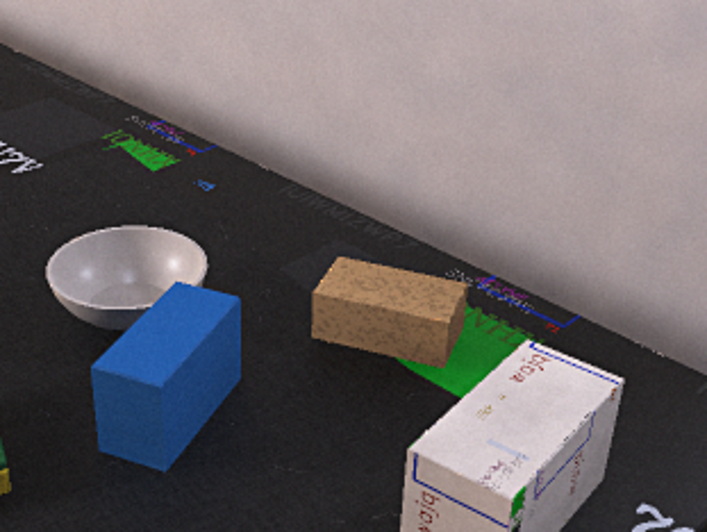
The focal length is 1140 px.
**Question:** For this image, determine the depth of the box at (389, 312). (Unit: centimetres) Just the number.
**Answer:** 77.6

**Question:** What's the distance from my viewpoint to the bowl at (121, 273) (centimetres)? Just the number.
**Answer:** 85.5

**Question:** Between the surface at (455, 435) and the surface at (219, 378), what's closest to the camera?
**Answer:** surface at (455, 435)

**Question:** Depth to the surface at (173, 355), please. (Unit: centimetres) Just the number.
**Answer:** 67.1

**Question:** Would you say the surface at (5, 401) or the surface at (105, 205) is farther from the camera?
**Answer:** surface at (105, 205)

**Question:** Find the distance between the surface at (132, 348) and the camera. (Unit: centimetres) Just the number.
**Answer:** 67.5

**Question:** The box at (389, 312) to the bowl at (121, 273), how far (centimetres)? Just the number.
**Answer:** 21.6

